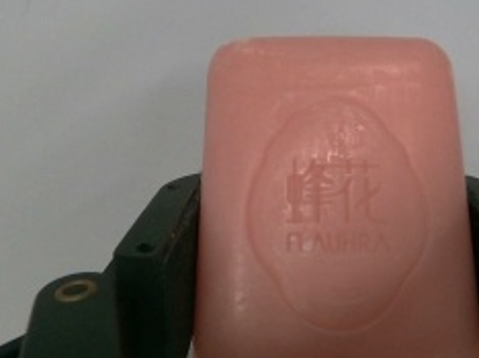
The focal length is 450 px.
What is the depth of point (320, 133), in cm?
8.2
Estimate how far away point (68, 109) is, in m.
0.136
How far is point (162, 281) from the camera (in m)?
0.068
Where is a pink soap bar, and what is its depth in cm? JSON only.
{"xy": [336, 326], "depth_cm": 7.5}
